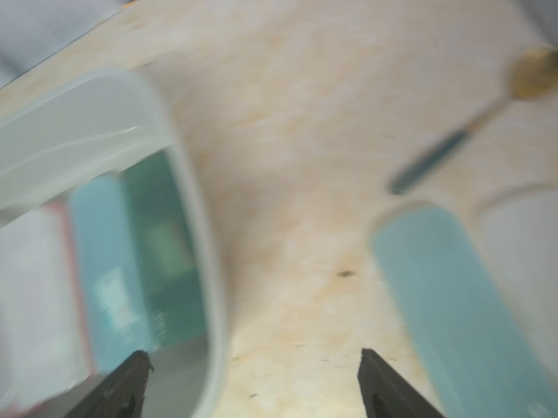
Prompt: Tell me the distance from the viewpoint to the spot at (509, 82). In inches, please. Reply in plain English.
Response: The camera sees the spot at (509, 82) at a depth of 10.3 inches.

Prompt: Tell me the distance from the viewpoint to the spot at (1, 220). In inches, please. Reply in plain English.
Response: The camera sees the spot at (1, 220) at a depth of 10.4 inches.

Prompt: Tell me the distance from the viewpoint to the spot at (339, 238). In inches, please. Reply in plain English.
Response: The camera sees the spot at (339, 238) at a depth of 9.9 inches.

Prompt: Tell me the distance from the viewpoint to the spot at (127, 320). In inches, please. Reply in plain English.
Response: The camera sees the spot at (127, 320) at a depth of 9.1 inches.

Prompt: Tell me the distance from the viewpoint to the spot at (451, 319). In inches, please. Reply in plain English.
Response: The camera sees the spot at (451, 319) at a depth of 8.9 inches.

